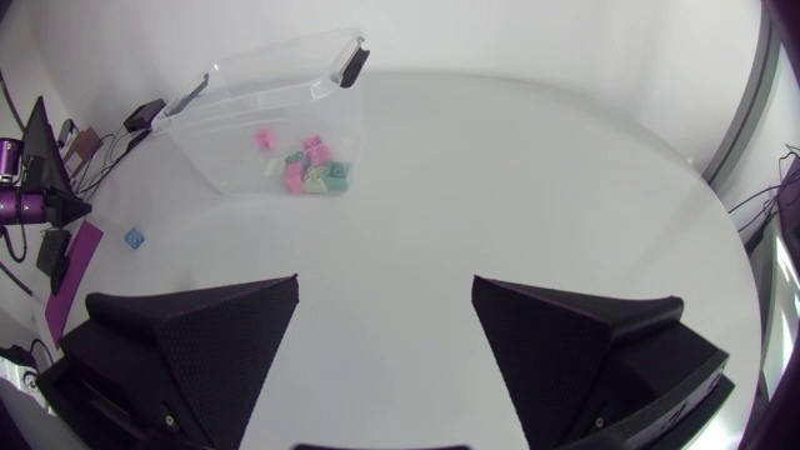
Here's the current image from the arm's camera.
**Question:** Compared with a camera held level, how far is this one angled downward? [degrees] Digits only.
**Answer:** 54

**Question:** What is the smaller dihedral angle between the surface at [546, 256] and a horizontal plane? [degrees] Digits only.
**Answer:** 0

